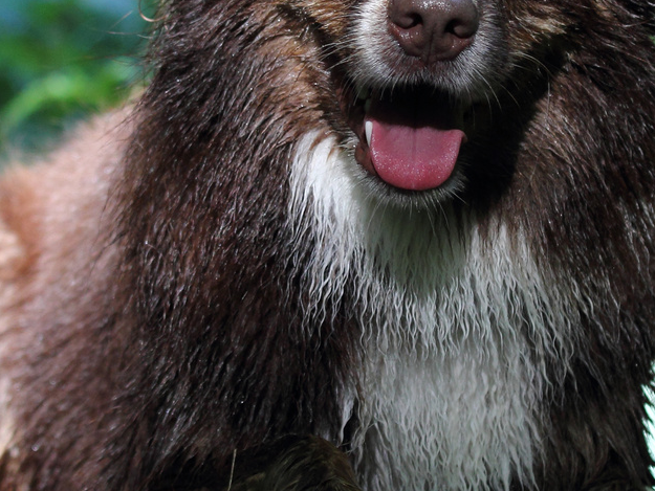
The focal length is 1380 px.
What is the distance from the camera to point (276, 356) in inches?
118

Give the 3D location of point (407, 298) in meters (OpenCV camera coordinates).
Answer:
(0.18, 0.12, 3.02)

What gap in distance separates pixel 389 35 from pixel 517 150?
0.44 m

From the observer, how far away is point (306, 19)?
2984 millimetres

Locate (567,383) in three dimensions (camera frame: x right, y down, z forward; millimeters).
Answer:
(536, 308, 3065)

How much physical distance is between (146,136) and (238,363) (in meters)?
0.57

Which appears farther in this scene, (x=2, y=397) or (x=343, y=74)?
(x=2, y=397)

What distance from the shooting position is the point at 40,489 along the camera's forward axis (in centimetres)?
368

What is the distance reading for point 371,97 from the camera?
2961 mm

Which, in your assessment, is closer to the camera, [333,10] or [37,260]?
[333,10]

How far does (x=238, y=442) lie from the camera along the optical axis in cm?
301

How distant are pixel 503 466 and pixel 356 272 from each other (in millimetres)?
538

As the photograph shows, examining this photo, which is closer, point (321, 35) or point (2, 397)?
point (321, 35)

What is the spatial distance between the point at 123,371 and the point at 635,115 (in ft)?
4.29

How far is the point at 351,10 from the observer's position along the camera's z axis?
9.42ft

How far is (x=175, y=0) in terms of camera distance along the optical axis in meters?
3.15

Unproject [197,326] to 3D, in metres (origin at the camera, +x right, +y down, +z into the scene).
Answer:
(-0.28, 0.17, 3.03)

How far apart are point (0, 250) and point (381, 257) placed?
157 centimetres

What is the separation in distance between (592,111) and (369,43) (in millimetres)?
556

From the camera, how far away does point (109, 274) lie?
3342 mm

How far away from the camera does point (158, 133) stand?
314 cm
